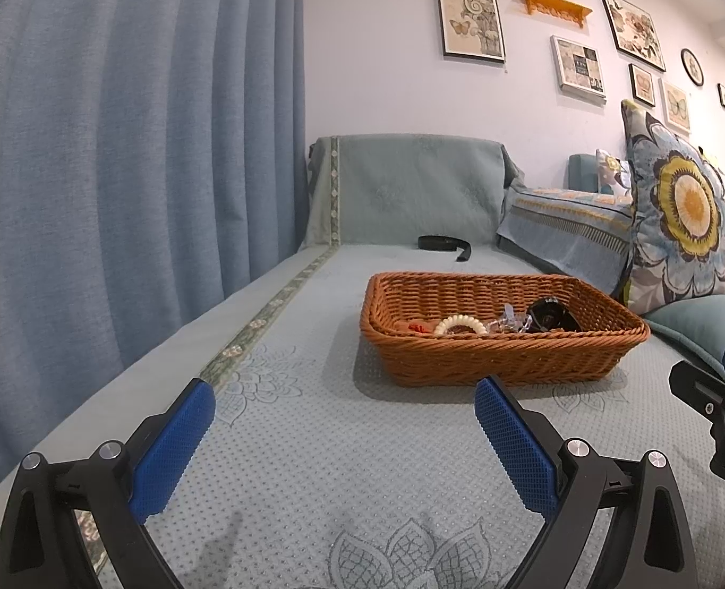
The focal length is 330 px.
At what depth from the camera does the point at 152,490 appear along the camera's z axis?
58mm

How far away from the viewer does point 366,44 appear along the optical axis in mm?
1184

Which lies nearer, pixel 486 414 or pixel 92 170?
pixel 486 414

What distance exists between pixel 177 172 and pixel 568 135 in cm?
162.7

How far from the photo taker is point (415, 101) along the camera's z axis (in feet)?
4.125

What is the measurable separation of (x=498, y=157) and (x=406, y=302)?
1094 mm

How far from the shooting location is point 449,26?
3.611 feet

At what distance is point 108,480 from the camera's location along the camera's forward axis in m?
0.047

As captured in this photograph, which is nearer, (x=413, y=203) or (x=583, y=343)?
(x=583, y=343)

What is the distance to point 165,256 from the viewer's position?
1.598 feet

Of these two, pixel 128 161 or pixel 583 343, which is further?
pixel 128 161

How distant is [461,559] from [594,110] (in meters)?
1.882

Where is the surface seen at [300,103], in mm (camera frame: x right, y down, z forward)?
(-262, -834, 1233)

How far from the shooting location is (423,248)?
111.2cm

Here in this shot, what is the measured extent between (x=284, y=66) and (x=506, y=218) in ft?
3.398

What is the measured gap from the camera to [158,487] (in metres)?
0.061

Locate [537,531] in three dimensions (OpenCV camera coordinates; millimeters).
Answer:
(101, 134, 128)

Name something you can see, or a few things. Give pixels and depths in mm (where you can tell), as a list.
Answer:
- cream bead bracelet [460, 322]
- brown wicker basket [505, 358]: 250 mm
- blue curtain [107, 151]: 354 mm
- black strap [444, 244]
- black watch [551, 314]: 319 mm
